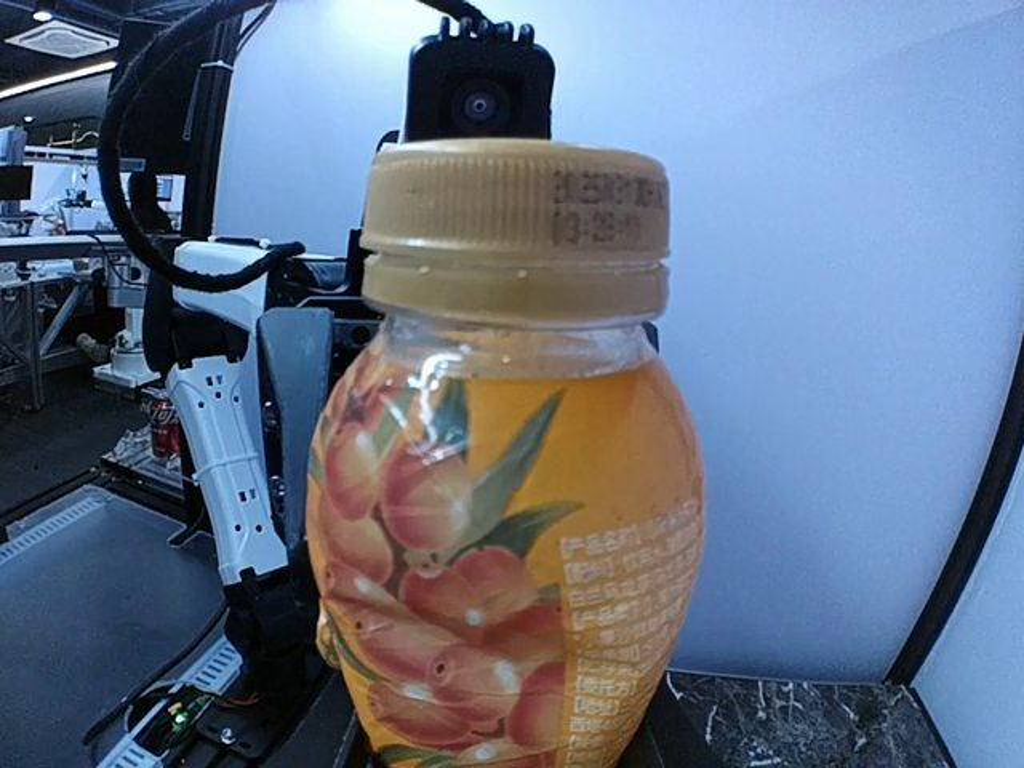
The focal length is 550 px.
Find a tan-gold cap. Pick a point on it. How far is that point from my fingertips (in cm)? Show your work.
Where the fingertips would meet: at (499, 663), depth ≈ 9.4 cm
Tan-gold cap: at (488, 231), depth ≈ 5.6 cm
Forward = object depth - fingertip depth = 5.6 - 9.4 = -3.8 cm
Right of the fingertips ≈ -0.1 cm
Down from the fingertips ≈ -6.8 cm
Total distance = sqrt(forward^2 + right^2 + down^2) = sqrt((-3.8)^2 + (-0.1)^2 + (-6.8)^2) = 7.8 cm
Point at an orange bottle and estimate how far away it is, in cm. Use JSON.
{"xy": [506, 516], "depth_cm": 5.4}
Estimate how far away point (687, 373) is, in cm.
53.2
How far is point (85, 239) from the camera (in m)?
0.601
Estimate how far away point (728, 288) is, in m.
0.505
